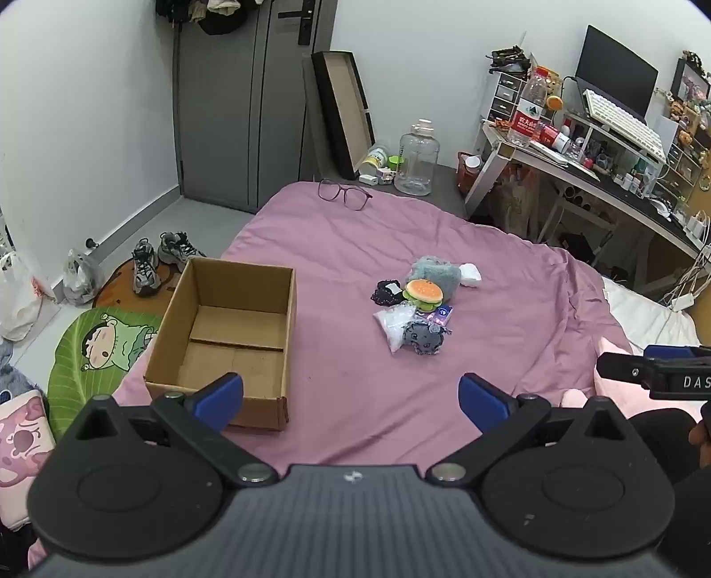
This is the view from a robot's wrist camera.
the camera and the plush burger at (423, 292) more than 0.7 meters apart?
No.
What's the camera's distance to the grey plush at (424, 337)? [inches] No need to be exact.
Around 18 inches.
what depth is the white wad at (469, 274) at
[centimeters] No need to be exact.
Around 61 centimeters.
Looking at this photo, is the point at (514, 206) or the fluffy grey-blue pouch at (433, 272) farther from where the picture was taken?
The point at (514, 206).
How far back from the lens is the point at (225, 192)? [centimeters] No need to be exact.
Around 156 centimeters.
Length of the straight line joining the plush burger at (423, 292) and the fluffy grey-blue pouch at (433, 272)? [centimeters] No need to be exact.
Around 5 centimeters.
